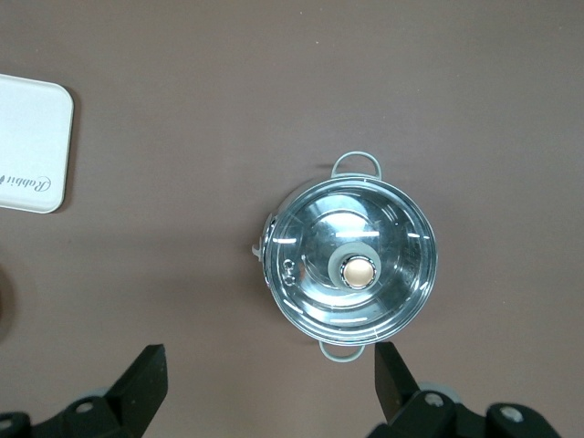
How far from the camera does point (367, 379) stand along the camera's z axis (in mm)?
662

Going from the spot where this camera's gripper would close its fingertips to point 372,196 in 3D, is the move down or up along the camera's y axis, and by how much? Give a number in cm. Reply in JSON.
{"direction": "up", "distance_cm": 9.6}

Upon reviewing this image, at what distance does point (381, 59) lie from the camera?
0.61 meters

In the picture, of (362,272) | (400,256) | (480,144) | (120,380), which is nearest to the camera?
(120,380)

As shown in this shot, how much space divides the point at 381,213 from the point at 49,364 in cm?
66.1

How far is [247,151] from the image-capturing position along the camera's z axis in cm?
61.7

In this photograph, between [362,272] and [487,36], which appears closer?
[362,272]

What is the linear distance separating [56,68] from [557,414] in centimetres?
111.4

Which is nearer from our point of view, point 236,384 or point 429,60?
point 429,60

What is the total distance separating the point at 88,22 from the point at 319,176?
471 millimetres

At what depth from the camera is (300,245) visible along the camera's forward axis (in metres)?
0.59

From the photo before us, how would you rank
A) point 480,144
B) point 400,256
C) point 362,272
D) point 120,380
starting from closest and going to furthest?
point 120,380, point 362,272, point 400,256, point 480,144

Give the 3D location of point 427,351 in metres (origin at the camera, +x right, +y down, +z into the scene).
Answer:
(0.250, 0.247, 0.659)

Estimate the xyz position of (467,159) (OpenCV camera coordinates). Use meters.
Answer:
(0.308, -0.109, 0.625)

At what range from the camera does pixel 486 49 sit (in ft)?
1.99

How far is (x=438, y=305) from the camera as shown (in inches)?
25.62

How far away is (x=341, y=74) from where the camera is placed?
607 mm

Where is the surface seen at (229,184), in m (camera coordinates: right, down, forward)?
(-0.114, -0.063, 0.622)

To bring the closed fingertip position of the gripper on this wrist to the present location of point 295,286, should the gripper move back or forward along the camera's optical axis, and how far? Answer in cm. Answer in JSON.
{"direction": "forward", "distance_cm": 35.9}

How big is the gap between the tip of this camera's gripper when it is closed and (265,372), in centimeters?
54.4

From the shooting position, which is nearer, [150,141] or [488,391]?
[150,141]

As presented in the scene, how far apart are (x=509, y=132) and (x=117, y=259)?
28.99 inches

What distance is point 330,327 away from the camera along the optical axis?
0.53 metres

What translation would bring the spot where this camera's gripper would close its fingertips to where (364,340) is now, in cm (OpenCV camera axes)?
(11.3, 11.6, 35.0)

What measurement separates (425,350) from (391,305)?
0.19m

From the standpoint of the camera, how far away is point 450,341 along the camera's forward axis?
65.8 centimetres

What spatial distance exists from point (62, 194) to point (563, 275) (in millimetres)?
917
